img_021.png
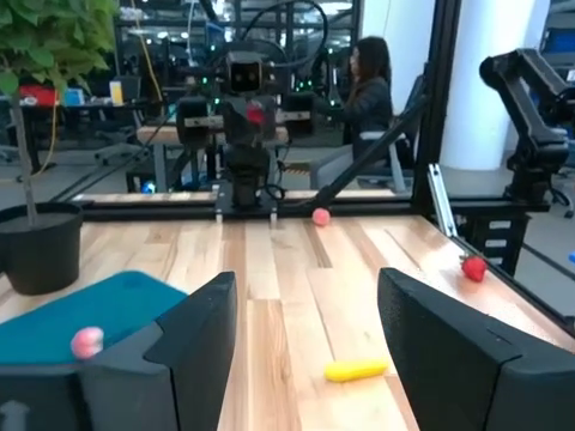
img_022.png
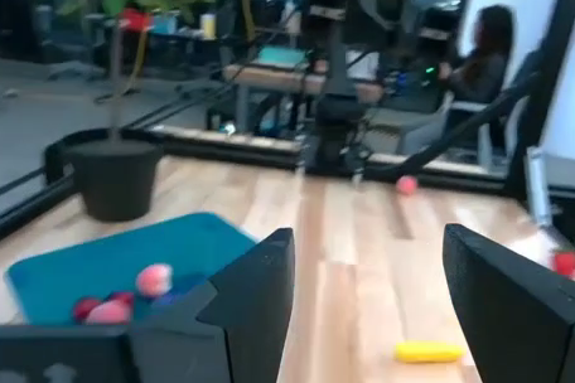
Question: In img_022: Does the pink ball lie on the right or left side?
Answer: Left.

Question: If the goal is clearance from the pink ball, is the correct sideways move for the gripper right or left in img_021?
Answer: Right.

